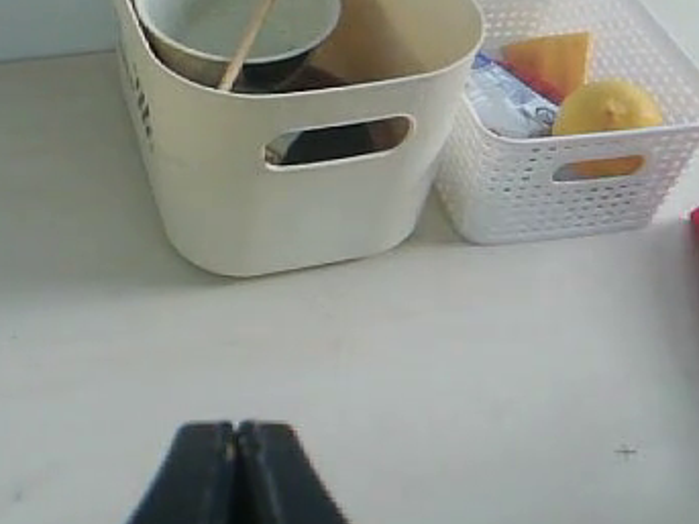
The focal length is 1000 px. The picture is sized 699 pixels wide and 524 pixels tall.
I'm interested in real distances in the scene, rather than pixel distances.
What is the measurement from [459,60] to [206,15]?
20.5cm

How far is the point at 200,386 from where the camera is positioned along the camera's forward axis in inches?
20.33

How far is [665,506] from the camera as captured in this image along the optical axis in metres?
0.505

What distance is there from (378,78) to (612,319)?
205 millimetres

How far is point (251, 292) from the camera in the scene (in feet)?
1.846

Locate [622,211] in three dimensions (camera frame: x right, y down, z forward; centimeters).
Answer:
(16.1, -3.1, 62.1)

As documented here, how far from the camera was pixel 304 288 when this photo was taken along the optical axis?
57.0cm

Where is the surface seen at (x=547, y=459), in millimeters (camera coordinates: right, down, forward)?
(96, 97, 514)

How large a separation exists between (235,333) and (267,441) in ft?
1.430

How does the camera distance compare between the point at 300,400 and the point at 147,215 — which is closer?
the point at 300,400

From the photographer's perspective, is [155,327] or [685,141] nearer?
[155,327]

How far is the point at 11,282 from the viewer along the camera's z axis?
0.547 m

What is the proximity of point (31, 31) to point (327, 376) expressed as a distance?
0.332 metres

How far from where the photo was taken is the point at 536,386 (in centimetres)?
54.4

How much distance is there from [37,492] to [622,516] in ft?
0.903

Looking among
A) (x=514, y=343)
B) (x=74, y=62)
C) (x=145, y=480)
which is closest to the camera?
(x=145, y=480)

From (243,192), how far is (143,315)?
0.094 meters

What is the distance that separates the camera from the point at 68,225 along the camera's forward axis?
0.580m

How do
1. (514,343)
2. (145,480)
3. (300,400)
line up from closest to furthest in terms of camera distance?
1. (145,480)
2. (300,400)
3. (514,343)

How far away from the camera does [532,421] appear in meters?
0.529

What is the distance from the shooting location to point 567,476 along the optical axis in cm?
51.0

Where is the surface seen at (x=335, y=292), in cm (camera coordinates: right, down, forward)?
(-0.8, 1.7, 57.0)

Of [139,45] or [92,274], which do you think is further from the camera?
[92,274]
